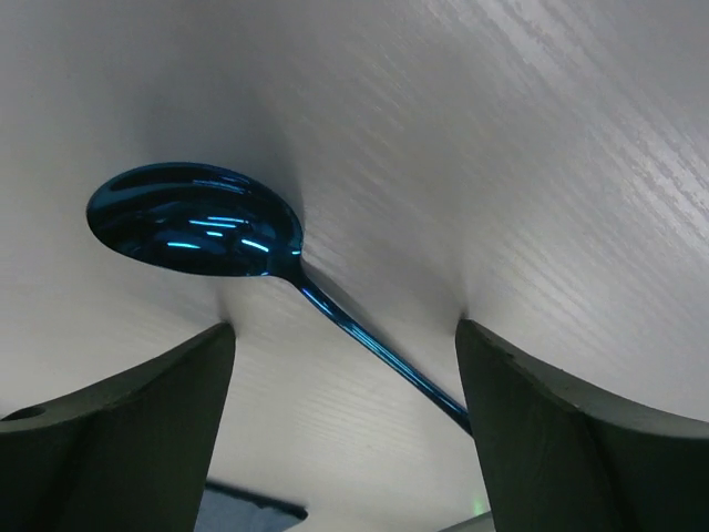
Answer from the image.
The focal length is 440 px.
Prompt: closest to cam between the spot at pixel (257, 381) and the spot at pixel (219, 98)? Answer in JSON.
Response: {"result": "spot at pixel (219, 98)"}

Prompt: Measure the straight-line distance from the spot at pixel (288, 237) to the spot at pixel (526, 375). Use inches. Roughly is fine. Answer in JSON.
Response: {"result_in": 3}

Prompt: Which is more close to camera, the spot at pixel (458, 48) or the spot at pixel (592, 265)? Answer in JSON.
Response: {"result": "spot at pixel (458, 48)"}

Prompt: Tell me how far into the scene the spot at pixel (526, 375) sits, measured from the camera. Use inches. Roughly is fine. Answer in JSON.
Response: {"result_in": 4}

